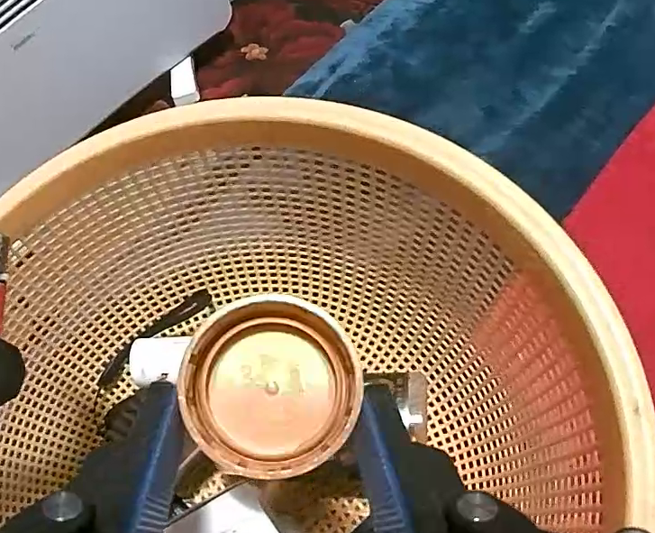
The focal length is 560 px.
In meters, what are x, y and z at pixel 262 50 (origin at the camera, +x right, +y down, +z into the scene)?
(-0.125, -0.442, 1.071)

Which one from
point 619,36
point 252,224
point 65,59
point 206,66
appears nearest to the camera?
point 252,224

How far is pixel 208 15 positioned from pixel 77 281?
910mm

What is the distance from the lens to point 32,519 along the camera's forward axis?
6.9cm

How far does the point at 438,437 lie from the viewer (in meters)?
0.213

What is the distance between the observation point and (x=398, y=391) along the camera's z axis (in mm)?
196

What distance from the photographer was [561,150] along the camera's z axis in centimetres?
28.8

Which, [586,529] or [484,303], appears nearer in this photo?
[586,529]

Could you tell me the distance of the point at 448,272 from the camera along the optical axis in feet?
0.651

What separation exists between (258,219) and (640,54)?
0.293 meters

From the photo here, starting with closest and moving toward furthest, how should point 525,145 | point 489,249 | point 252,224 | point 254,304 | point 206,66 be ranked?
point 254,304, point 489,249, point 252,224, point 525,145, point 206,66

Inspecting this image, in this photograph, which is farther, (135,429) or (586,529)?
(586,529)

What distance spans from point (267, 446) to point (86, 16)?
902mm

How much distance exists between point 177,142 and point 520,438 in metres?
0.165

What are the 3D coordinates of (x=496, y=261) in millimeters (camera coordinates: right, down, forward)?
(55, -2, 173)

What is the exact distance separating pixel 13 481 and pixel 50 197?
13.1cm

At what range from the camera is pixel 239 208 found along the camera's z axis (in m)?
0.225

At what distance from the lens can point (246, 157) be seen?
8.03 inches

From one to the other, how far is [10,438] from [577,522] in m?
0.230

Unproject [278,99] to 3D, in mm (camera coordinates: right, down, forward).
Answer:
(-16, -59, 190)

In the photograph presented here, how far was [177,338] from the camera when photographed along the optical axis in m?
0.241

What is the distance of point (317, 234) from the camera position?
22.8 cm

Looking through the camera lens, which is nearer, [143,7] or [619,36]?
[619,36]
